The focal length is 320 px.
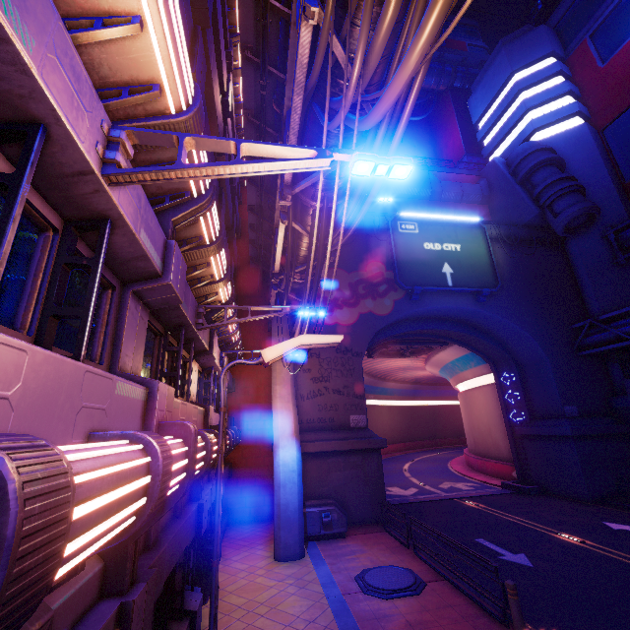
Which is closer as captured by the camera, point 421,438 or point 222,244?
point 222,244

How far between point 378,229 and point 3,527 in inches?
897

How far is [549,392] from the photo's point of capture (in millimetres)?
21250

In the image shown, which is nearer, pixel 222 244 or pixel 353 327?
pixel 222 244

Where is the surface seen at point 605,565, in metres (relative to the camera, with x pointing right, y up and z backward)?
(9.94, -8.56, -10.77)

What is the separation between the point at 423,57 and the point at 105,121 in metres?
3.32

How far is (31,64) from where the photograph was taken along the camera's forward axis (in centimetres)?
205

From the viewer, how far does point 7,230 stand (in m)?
2.05

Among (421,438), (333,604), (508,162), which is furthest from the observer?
(421,438)

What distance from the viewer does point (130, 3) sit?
3.04 metres

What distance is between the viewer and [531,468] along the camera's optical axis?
2211 cm

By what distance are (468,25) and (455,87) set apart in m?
15.1

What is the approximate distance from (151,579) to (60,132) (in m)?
5.17

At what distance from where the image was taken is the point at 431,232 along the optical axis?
22.5 m

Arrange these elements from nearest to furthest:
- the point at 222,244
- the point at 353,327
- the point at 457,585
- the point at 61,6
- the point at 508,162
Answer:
the point at 61,6, the point at 222,244, the point at 457,585, the point at 353,327, the point at 508,162

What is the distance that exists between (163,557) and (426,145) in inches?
1900

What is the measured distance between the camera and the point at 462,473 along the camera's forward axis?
95.9 feet

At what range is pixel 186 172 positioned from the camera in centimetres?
320

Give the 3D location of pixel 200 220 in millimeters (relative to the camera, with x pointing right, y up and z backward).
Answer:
(-2285, 1873, -6277)

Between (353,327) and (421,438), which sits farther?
(421,438)

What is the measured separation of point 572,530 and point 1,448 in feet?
66.9

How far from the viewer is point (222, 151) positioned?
3455 mm

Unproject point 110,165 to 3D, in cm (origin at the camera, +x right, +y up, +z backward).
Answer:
(-194, 142, -299)
